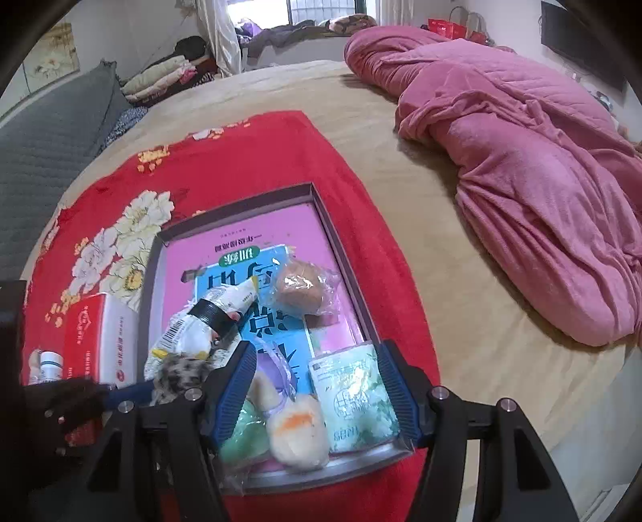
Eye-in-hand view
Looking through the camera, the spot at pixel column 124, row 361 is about 16.9 centimeters away.
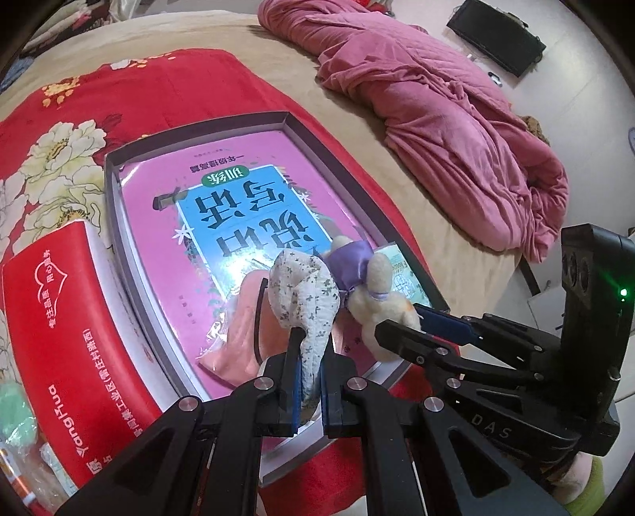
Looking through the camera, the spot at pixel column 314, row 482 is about 13.5 centimeters away.
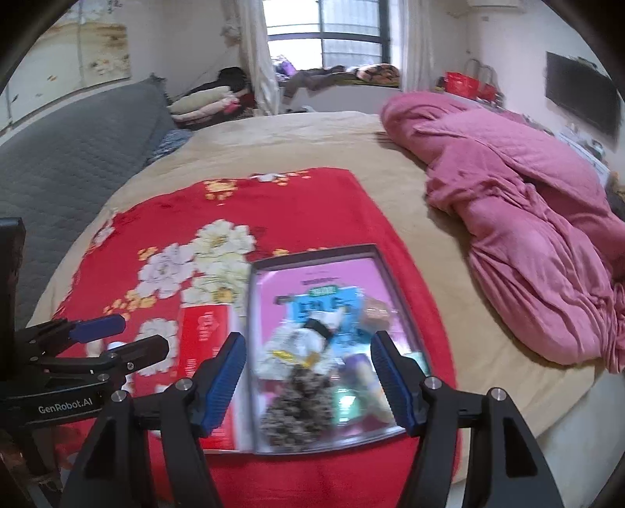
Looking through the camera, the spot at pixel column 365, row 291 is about 37.9 centimeters away.
